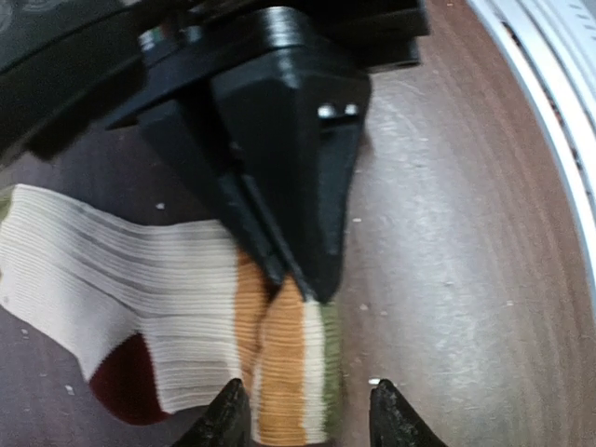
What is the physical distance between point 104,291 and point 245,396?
0.094m

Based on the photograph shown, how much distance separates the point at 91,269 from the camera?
5.19 inches

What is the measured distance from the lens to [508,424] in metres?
0.111

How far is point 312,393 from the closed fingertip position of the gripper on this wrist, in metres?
0.001

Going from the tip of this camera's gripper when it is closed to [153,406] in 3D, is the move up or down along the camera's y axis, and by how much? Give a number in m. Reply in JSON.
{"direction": "down", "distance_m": 0.022}

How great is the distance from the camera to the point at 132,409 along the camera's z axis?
0.107 meters

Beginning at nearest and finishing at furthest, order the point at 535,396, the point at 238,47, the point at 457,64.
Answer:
the point at 238,47 < the point at 535,396 < the point at 457,64

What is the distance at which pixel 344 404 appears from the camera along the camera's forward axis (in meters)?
0.118

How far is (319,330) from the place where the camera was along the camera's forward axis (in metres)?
0.098

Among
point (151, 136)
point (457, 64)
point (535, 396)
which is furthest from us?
point (457, 64)

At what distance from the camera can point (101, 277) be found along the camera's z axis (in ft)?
0.430

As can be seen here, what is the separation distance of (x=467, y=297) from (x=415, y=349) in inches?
1.26

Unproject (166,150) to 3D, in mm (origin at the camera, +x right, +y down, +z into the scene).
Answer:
(-37, -22, 76)

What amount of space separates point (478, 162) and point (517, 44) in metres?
0.097

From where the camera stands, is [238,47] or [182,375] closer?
[238,47]

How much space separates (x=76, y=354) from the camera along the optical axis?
12.6cm

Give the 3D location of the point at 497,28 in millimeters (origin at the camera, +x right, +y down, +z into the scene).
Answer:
(119, -127, 141)

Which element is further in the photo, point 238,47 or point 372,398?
point 372,398

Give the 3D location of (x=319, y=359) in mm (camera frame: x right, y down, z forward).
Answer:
(4, 41, 96)

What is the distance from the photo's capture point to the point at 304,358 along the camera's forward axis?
0.095 m

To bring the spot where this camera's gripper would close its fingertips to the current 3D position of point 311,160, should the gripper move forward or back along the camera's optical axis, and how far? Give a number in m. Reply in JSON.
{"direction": "back", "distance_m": 0.025}

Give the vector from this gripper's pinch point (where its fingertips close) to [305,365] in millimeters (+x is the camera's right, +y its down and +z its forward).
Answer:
(-1, -10, 1)

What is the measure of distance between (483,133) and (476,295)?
7.8 centimetres

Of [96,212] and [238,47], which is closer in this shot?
[238,47]

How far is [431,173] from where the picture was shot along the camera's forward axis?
0.131 m

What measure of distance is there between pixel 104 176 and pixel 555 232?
23.3 centimetres

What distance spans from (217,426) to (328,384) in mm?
45
